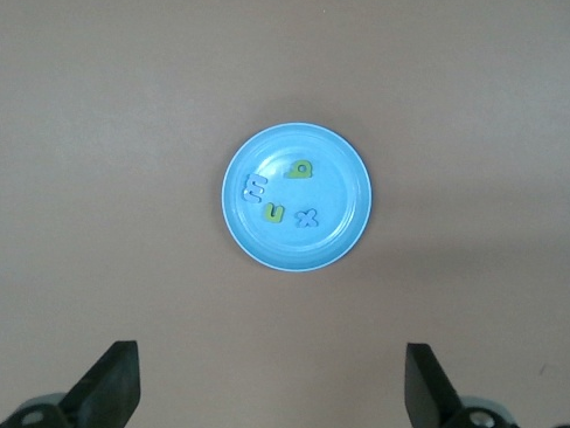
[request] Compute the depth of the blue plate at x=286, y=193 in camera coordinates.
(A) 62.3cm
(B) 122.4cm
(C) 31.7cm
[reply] A
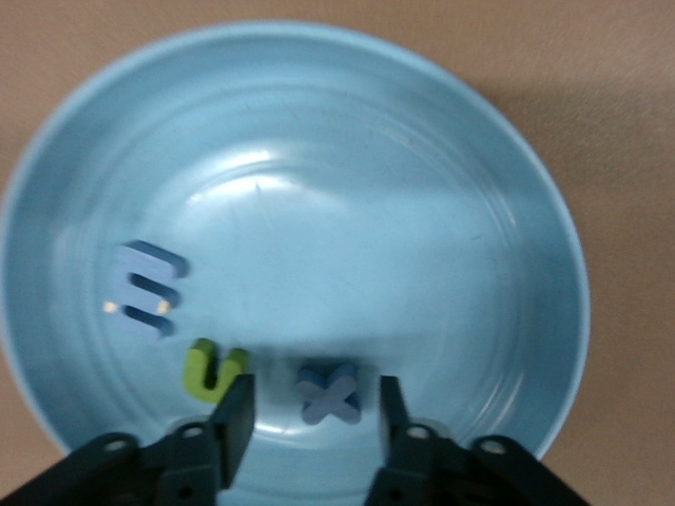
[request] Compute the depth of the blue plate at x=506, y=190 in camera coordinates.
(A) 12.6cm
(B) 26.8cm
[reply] A
